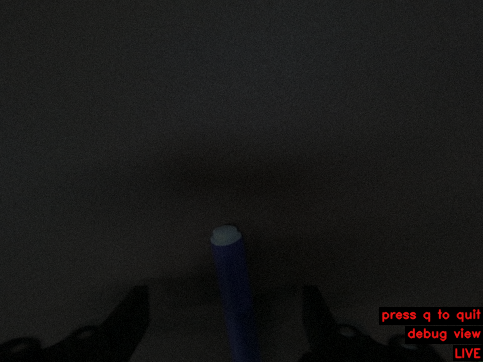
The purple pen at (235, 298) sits 0.027 m from the gripper's fingertips.
